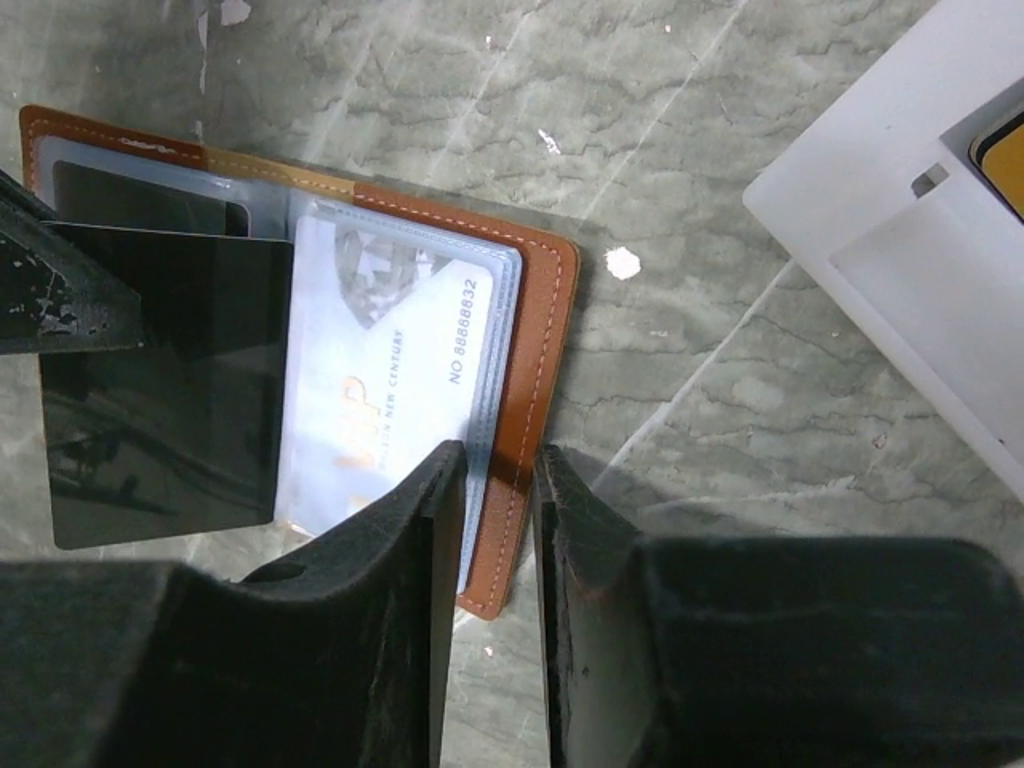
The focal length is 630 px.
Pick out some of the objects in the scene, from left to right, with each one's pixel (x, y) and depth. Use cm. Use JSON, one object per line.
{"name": "black card", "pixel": [82, 196], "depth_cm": 16.3}
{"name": "black card", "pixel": [175, 434], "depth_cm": 15.8}
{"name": "white plastic card", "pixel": [399, 341], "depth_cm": 14.9}
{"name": "white plastic tray", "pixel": [882, 200], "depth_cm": 7.6}

